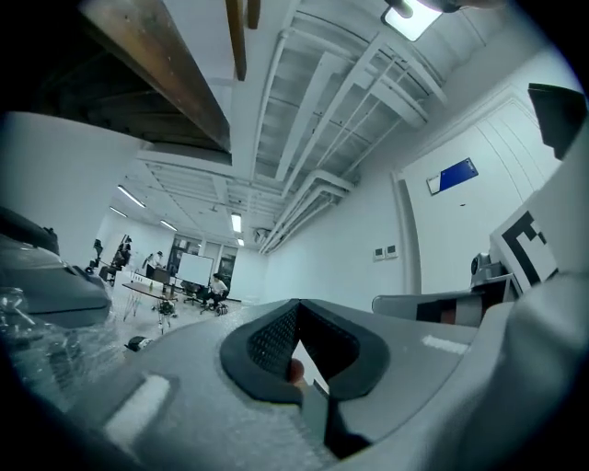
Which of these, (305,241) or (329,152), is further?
(305,241)

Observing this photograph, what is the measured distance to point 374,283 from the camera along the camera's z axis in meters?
0.882

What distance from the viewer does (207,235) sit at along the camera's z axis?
3.502 metres

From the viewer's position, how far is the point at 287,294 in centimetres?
250.3

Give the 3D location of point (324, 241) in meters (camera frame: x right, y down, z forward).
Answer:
(0.366, 0.113, 1.706)

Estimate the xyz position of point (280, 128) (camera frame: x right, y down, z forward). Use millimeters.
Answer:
(-141, -992, 1132)

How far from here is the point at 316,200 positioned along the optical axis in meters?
1.847

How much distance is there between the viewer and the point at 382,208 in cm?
95.8

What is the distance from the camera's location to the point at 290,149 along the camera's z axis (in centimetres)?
106.6

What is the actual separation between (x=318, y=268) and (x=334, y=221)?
607mm

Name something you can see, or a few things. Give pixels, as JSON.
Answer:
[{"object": "blue sign", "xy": [450, 175]}]

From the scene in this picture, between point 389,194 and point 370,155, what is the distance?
1.761 feet

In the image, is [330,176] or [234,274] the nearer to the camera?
[330,176]

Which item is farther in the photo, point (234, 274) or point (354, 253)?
point (234, 274)

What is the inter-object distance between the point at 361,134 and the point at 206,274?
4.544 meters

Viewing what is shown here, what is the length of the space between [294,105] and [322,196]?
1.070 metres

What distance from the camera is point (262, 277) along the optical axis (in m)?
3.955

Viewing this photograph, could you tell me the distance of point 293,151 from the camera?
1.083 meters
